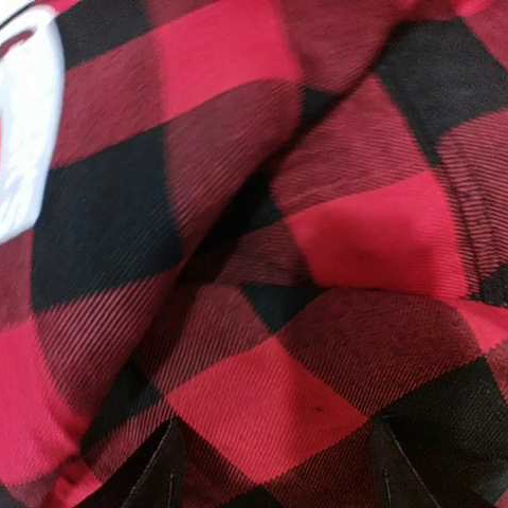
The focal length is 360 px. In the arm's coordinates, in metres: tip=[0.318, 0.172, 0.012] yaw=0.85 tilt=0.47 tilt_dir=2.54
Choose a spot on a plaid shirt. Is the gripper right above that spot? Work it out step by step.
Plaid shirt: pixel (285, 259)
Going straight down, the gripper lands at: (277, 438)
Error right in the picture ~ 0.002 m
Error up in the picture ~ 0.051 m
Picture right, in the arm's axes = (cos(yaw), sin(yaw)) = (cos(0.85), sin(0.85)) = (0.660, 0.751)
Picture up, in the arm's axes = (-sin(yaw), cos(yaw)) = (-0.751, 0.660)
Move = error right * picture right + error up * picture up = 0.002 * (0.660, 0.751) + 0.051 * (-0.751, 0.660) = (-0.037, 0.035) m
Target = tip + move = (0.318, 0.172) + (-0.037, 0.035) = (0.281, 0.207) m
Length of the move = sqrt((-0.037)**2 + 0.035**2) = 0.051 m
Lined up (within 0.02 m)? 0.051 >= 0.02, so no
